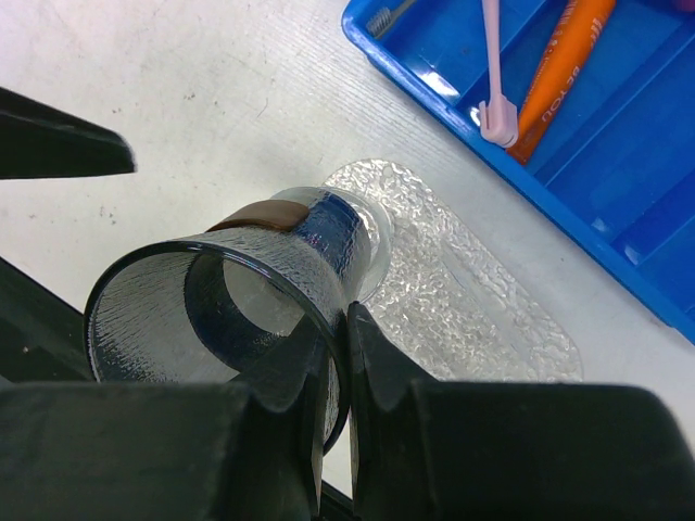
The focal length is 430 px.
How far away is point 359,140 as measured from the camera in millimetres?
366

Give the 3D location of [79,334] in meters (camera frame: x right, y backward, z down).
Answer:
(-0.294, -0.469, 0.084)

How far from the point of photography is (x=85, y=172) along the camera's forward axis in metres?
0.112

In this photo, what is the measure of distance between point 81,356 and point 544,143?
1.682ft

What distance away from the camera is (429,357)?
0.390 m

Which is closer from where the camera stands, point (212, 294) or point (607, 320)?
point (212, 294)

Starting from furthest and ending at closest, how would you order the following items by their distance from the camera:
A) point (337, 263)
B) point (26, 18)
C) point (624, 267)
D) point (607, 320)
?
point (26, 18) > point (607, 320) > point (624, 267) > point (337, 263)

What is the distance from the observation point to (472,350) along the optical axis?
38.3 centimetres

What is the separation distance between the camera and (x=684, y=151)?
31.3 cm

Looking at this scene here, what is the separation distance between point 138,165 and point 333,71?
0.211 metres

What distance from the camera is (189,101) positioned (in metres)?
0.390

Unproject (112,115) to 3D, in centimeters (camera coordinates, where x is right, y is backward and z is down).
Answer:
(-22.5, -41.0, -13.9)

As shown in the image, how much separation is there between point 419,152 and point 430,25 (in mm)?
97

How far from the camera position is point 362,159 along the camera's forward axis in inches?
14.51

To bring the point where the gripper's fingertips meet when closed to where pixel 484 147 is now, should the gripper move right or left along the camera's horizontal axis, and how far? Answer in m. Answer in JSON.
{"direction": "right", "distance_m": 0.090}

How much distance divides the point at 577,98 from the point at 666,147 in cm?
7.5

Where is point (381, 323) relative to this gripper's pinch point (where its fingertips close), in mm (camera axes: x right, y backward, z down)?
(37, -246, 41)

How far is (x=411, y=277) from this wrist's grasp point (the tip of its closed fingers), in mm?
239

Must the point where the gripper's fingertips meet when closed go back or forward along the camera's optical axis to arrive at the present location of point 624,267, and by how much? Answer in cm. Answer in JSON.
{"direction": "forward", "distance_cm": 11.7}

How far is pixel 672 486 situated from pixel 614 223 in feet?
1.185

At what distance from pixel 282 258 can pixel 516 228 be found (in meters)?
0.284

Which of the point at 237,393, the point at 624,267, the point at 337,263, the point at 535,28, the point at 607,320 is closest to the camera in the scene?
the point at 237,393

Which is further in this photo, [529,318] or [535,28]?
[529,318]

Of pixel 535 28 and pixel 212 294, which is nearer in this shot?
pixel 212 294

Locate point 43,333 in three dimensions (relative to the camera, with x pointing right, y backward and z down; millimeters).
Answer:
(-341, -478, 85)

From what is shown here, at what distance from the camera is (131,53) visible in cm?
39.2

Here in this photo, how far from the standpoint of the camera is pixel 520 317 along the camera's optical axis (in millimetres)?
368
